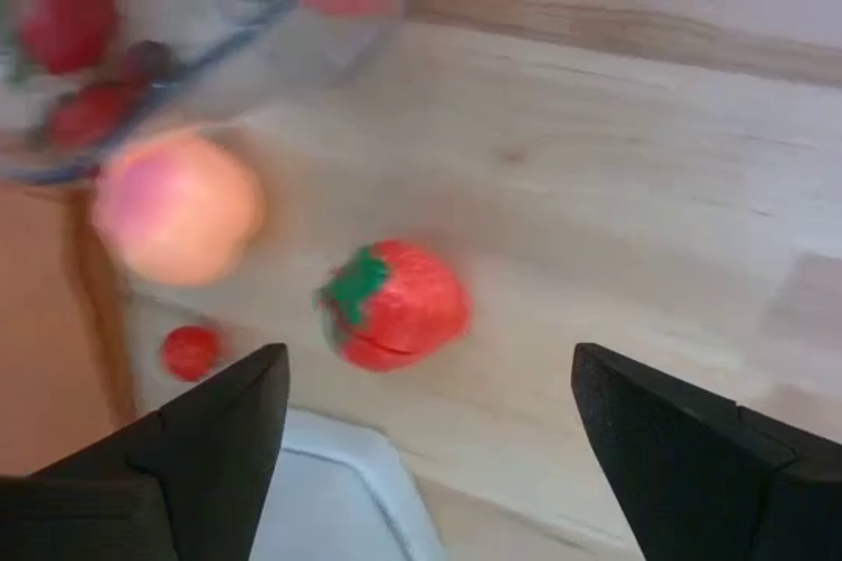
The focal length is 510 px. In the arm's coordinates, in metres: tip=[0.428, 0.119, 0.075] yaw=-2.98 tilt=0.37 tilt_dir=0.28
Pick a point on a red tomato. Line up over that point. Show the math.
Red tomato: pixel (67, 28)
Where the gripper would land: (509, 250)
Error right in the image ≈ -0.158 m
Error up in the image ≈ 0.071 m
Image right, in the arm's axes = (cos(yaw), sin(yaw)) = (cos(-2.98), sin(-2.98)) = (-0.987, -0.161)
Image up, in the arm's axes = (-sin(yaw), cos(yaw)) = (0.161, -0.987)
Move = error right × image right + error up × image up = -0.158 × (-0.987, -0.161) + 0.071 × (0.161, -0.987) = (0.167, -0.045) m
Goal = tip + move = (0.428, 0.119) + (0.167, -0.045) = (0.595, 0.074) m
Distance to move = √(0.167² + (-0.045)²) = 0.173 m
Lined up before the move (within 0.02 m)? 0.173 ≥ 0.02, so no
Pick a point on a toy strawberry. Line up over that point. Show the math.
Toy strawberry: pixel (393, 296)
Where the gripper would land: (509, 250)
Error right in the image ≈ -0.027 m
Error up in the image ≈ -0.005 m
Image right, in the arm's axes = (cos(yaw), sin(yaw)) = (cos(-2.98), sin(-2.98)) = (-0.987, -0.161)
Image up, in the arm's axes = (-sin(yaw), cos(yaw)) = (0.161, -0.987)
Move = error right × image right + error up × image up = -0.027 × (-0.987, -0.161) + (-0.005) × (0.161, -0.987) = (0.026, 0.009) m
Goal = tip + move = (0.428, 0.119) + (0.026, 0.009) = (0.454, 0.128) m
Distance to move = √(0.026² + 0.009²) = 0.028 m
Lined up before the move (within 0.02 m)? 0.028 ≥ 0.02, so no
